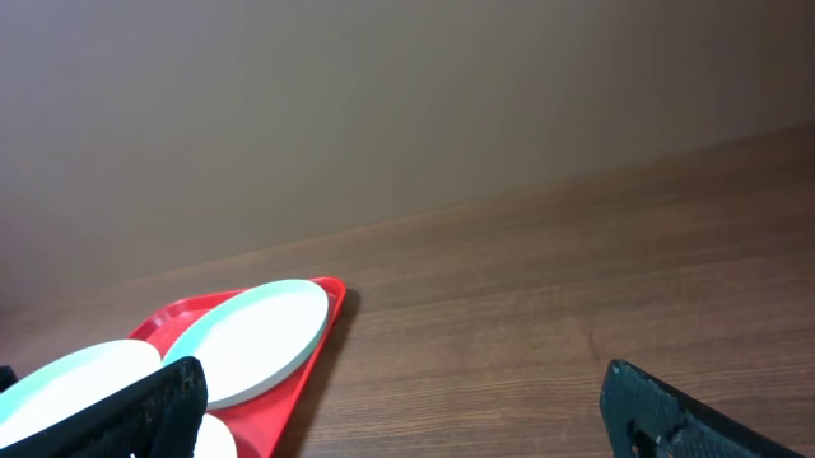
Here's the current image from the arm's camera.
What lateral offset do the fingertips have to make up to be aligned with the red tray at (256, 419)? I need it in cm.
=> left 12.6 centimetres
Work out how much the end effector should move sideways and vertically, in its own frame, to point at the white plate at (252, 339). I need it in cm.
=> left 16.8 centimetres, down 22.9 centimetres
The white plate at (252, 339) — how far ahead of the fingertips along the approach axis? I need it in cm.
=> 28.9 centimetres
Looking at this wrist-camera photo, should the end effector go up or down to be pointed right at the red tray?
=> down
